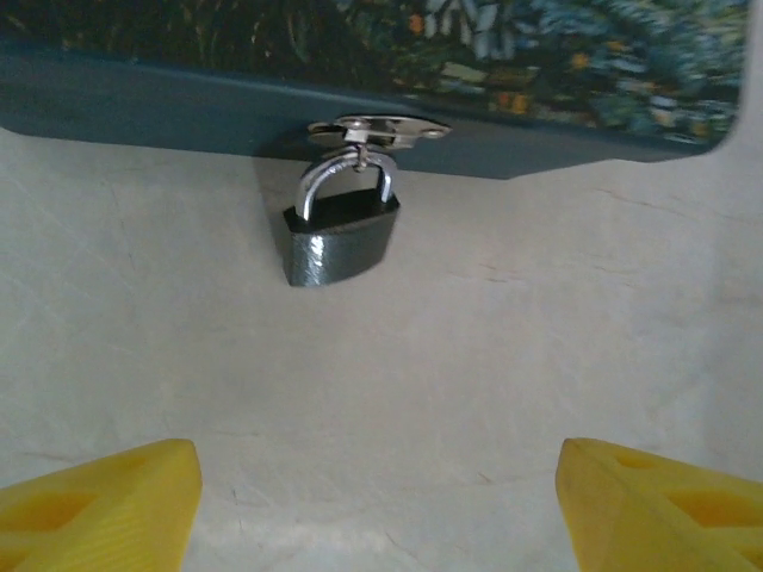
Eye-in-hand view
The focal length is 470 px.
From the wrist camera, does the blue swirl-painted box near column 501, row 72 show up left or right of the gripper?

right

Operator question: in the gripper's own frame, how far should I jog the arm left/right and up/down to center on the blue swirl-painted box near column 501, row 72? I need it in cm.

right by 2.2 cm, up by 7.0 cm

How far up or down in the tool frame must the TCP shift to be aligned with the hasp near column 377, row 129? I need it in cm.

up by 6.0 cm

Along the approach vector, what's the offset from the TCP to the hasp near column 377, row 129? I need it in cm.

approximately 2.7 cm

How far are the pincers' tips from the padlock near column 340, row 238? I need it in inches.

approximately 2.3 in

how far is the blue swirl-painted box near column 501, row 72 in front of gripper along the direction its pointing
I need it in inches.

approximately 0.9 in

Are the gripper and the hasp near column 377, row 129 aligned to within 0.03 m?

no

